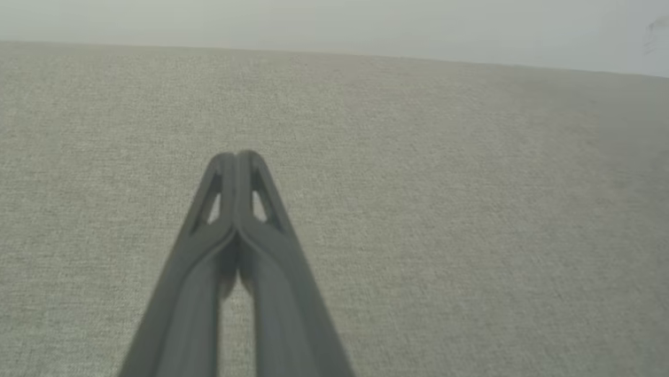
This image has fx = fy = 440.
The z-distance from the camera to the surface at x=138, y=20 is 56.8 centimeters.
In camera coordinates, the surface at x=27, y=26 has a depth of 53.5 centimeters.
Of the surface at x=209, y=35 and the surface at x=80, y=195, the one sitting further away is the surface at x=209, y=35.
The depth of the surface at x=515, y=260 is 28.1 centimeters.
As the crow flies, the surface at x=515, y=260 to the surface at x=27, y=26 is 65.8 centimeters.
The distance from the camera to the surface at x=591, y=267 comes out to 29.1 centimeters.
